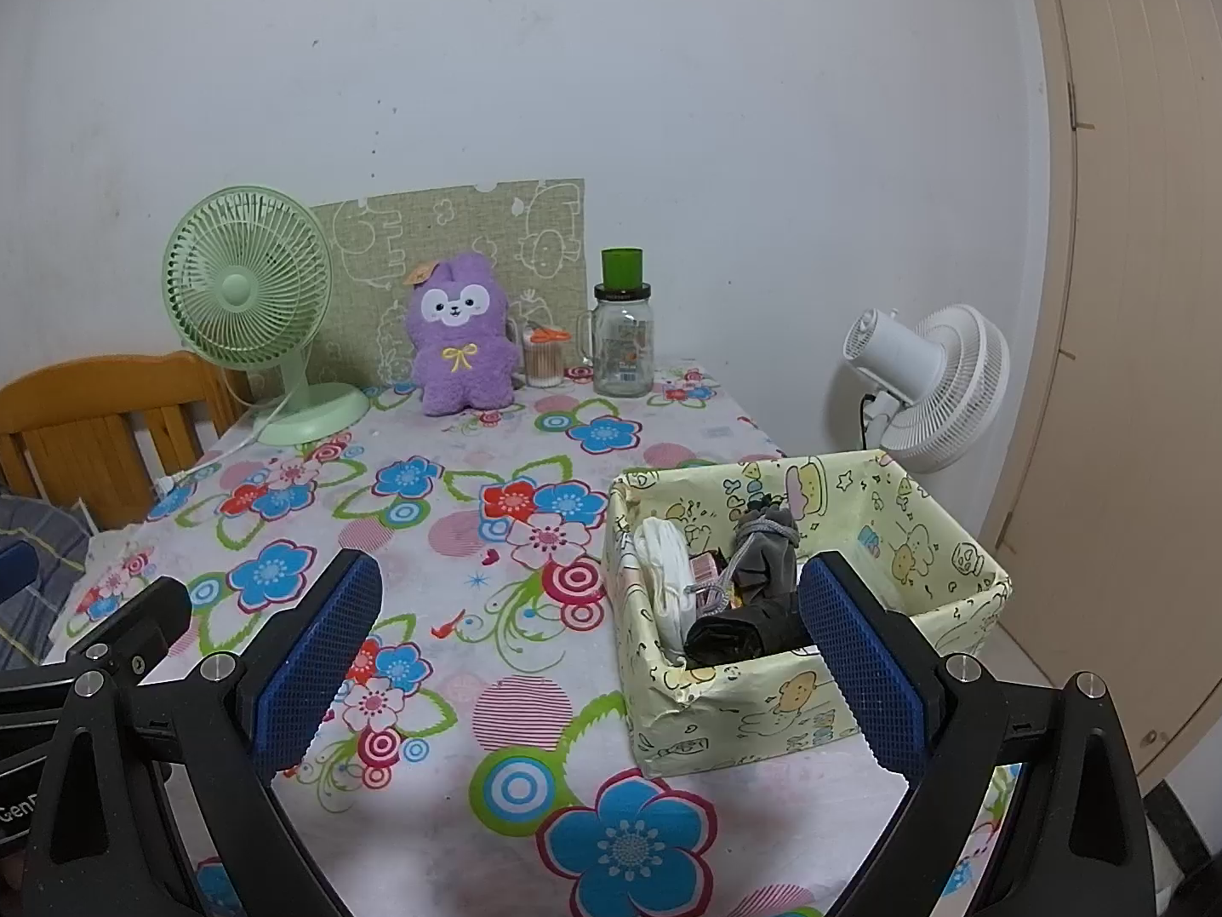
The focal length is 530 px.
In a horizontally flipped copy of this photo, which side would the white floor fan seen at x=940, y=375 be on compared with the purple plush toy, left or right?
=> Left.
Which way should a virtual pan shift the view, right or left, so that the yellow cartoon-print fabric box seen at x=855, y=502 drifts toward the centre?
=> Right.
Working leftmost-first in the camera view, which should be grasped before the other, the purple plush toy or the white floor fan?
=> The purple plush toy.
